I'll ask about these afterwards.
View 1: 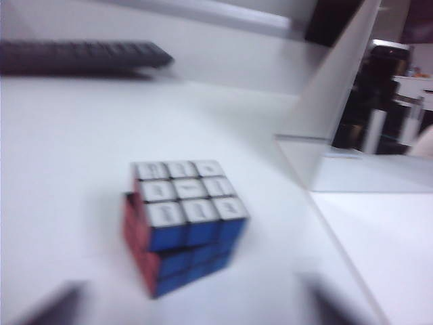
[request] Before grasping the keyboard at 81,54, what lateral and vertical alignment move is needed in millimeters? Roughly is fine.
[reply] 177 mm left, 9 mm up
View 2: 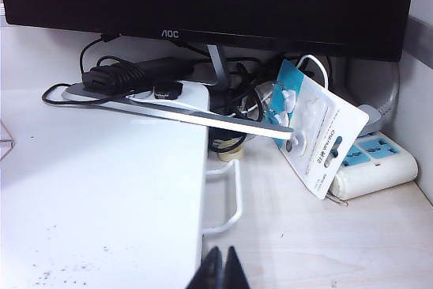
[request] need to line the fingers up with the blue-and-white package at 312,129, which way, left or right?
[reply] Right
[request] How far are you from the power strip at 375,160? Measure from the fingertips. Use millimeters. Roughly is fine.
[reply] About 326 mm
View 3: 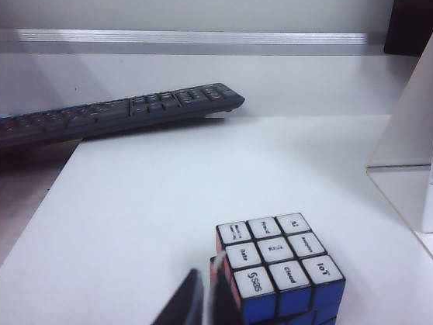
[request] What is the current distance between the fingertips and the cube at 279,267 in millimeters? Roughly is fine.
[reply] About 98 mm
